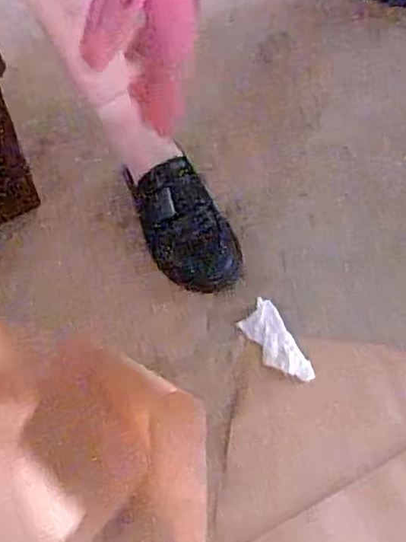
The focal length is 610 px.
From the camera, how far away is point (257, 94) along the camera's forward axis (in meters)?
0.792

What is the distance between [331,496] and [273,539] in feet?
0.215

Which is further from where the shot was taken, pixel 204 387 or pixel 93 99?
pixel 93 99

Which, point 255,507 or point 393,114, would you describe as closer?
point 255,507

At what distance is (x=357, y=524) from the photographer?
51.9cm

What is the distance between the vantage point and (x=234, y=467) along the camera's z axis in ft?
1.860

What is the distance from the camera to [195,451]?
1.910 ft

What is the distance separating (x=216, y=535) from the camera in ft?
1.734

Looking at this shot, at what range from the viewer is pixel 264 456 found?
0.570m

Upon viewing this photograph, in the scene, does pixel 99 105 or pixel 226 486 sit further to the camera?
pixel 99 105

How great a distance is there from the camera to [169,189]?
2.245 feet

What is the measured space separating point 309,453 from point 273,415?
2.06 inches

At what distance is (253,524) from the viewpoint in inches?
20.98

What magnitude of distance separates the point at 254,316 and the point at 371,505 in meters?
0.224

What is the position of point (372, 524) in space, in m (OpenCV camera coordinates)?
(0.151, 0.226, 0.517)

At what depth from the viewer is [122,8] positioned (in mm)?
386

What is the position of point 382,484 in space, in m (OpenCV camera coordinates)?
(0.164, 0.195, 0.534)

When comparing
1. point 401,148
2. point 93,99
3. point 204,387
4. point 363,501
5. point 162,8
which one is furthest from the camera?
point 401,148

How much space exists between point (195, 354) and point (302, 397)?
12.1 centimetres

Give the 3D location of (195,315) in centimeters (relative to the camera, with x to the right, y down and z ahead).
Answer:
(-0.8, 4.8, 65.3)

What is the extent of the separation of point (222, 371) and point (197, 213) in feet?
0.597

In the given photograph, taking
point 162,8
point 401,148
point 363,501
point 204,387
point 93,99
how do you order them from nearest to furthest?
point 162,8, point 363,501, point 204,387, point 93,99, point 401,148

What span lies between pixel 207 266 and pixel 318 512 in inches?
11.14
